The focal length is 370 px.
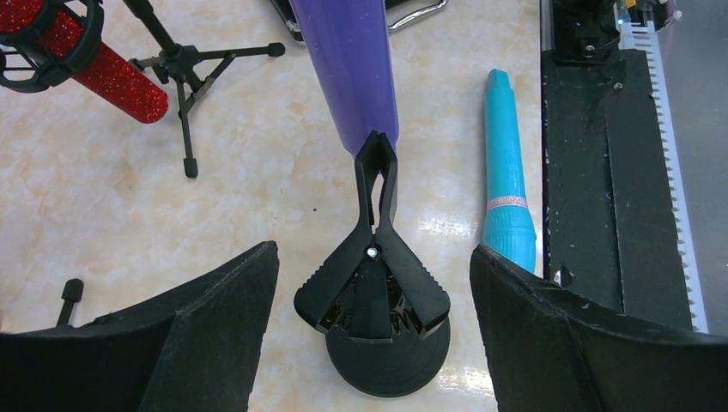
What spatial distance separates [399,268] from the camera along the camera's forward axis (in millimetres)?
123

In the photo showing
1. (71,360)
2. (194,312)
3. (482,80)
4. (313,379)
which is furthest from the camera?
(482,80)

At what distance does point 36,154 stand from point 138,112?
198 millimetres

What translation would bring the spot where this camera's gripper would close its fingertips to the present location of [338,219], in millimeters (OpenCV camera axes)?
(-32, -6, 228)

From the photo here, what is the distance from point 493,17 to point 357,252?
457mm

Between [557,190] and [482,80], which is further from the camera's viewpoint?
[482,80]

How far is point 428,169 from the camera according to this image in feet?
1.285

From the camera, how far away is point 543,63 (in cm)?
43.2

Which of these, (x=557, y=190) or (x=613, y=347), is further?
(x=557, y=190)

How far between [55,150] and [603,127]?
0.624m

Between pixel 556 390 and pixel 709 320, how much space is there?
0.347 metres

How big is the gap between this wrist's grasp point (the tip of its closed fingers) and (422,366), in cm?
19.8

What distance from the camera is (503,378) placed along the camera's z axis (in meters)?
0.109

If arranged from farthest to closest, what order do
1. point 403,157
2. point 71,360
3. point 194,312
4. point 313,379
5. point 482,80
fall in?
point 482,80
point 403,157
point 313,379
point 194,312
point 71,360

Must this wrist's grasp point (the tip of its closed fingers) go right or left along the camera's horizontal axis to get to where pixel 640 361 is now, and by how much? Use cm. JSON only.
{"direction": "right", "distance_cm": 3.9}

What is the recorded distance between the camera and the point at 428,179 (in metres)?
0.387

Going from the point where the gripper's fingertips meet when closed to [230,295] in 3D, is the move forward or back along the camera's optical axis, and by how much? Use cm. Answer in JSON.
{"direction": "back", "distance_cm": 4.8}

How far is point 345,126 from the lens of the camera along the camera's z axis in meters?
0.171

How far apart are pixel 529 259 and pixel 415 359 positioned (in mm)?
128

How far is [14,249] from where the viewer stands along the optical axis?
15.32 inches

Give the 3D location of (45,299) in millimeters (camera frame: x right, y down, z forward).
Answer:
(-324, 93, 366)

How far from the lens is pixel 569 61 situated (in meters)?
0.420

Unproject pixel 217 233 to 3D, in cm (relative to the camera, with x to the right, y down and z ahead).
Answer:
(-15.7, 2.9, 38.0)

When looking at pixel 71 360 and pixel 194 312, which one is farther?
pixel 194 312

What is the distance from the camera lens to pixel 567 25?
0.436 meters

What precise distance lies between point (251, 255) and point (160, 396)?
0.062 metres

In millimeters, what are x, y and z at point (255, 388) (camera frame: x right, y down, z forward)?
(-100, 159, 322)
